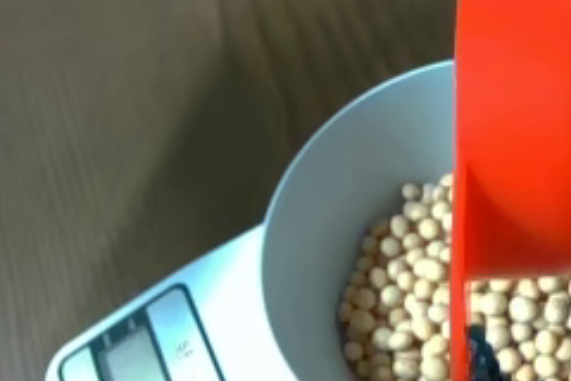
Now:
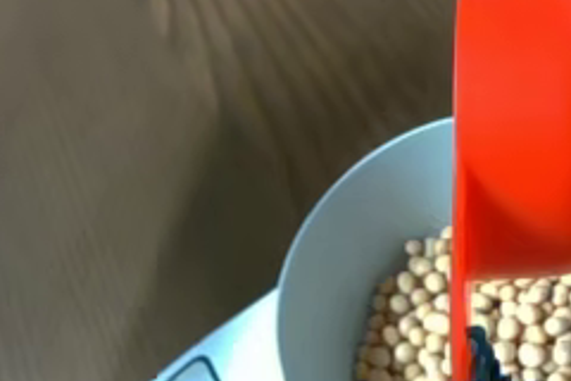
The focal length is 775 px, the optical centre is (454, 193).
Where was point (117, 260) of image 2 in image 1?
[103, 182]
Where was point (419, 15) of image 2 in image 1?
out of view
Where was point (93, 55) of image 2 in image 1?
out of view
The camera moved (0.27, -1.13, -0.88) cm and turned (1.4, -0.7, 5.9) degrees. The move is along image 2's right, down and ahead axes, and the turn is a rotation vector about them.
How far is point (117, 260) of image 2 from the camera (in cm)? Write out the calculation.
Match in image 1: (103, 182)
Lens distortion: small
Without the rotation = (103, 182) rotated by (-1.4, 0.7, -5.9) degrees = (116, 236)
Parallax in y = 236 - 260 = -24 px
Pixels from centre = 236 - 193 = 43 px
Depth = (focal length × move down - pixels from centre × move ahead) / parallax = (775 × (-1.13) - 43 × (-0.88)) / (-24) = (-875.75 - (-37.84)) / (-24) = -837.91 / (-24) = 34.9 cm
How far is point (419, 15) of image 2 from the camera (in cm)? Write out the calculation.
Match in image 1: out of view, so can't triangulate
Depth by eye ≈ 39.1 cm
